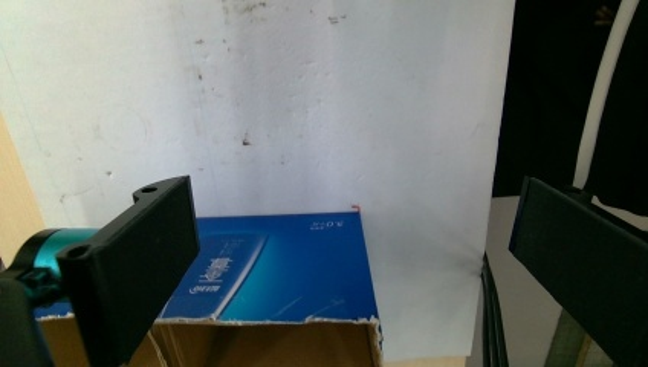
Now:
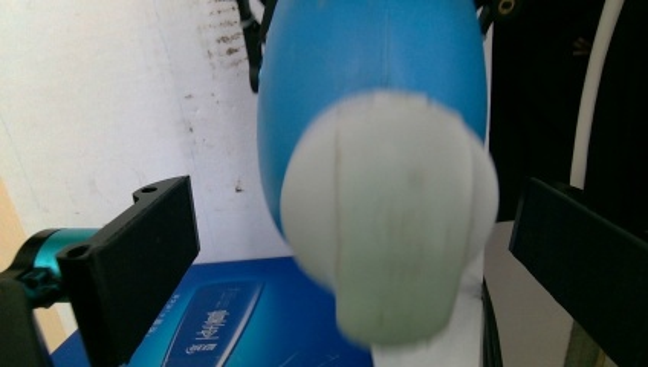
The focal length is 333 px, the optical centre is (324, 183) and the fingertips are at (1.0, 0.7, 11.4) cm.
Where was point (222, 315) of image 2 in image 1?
[225, 262]
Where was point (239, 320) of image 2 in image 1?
[242, 267]
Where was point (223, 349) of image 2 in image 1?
[227, 291]
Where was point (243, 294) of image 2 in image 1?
[247, 245]
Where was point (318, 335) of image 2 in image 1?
[323, 283]
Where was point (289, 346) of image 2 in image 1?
[294, 291]
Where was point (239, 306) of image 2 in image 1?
[242, 255]
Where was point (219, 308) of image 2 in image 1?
[222, 255]
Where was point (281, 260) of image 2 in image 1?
[287, 217]
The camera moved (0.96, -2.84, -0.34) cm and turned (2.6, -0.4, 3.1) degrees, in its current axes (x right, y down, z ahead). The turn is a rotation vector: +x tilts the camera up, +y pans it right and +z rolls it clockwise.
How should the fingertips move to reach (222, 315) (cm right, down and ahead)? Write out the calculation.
Match in image 1: (225, 262)
Lens distortion: small
With the camera's turn undone = (225, 262) rotated by (-2.6, 0.4, -3.1) degrees = (231, 283)
Disparity in y = 283 - 315 = -32 px
Pixels from centre = 283 - 183 = 100 px
Depth = (focal length * move down - pixels from centre * move ahead) / disparity = (333 * (-2.84) - 100 * (-0.34)) / (-32) = (-945.72 - (-34)) / (-32) = -911.72 / (-32) = 28.5 cm
Right of the camera = (x - centre x) * depth / focal length = (222 - 324) * 28.5 / 333 = -8.7 cm
Down from the camera = (y - centre y) * depth / focal length = (315 - 183) * 28.5 / 333 = 11.3 cm
From the fingertips = (right, down, depth) - fingertips = (-8.7, 11.3, 28.5) - (1.0, 0.7, 11.4) = (-9.7, 10.6, 17.1) cm
Would the fingertips close on that exact spot? no
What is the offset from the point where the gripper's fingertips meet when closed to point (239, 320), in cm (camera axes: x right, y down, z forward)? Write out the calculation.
Match in image 1: (242, 267)
Lens distortion: small
With the camera's turn undone = (242, 267) rotated by (-2.6, 0.4, -3.1) degrees = (249, 287)
Disparity in y = 287 - 320 = -33 px
Pixels from centre = 287 - 183 = 104 px
Depth = (focal length * move down - pixels from centre * move ahead) / disparity = (333 * (-2.84) - 104 * (-0.34)) / (-33) = (-945.72 - (-35.36)) / (-33) = -910.36 / (-33) = 27.6 cm
Right of the camera = (x - centre x) * depth / focal length = (239 - 324) * 27.6 / 333 = -7.0 cm
Down from the camera = (y - centre y) * depth / focal length = (320 - 183) * 27.6 / 333 = 11.4 cm
From the fingertips = (right, down, depth) - fingertips = (-7.0, 11.4, 27.6) - (1.0, 0.7, 11.4) = (-8.0, 10.7, 16.2) cm
Would the fingertips close on that exact spot? no
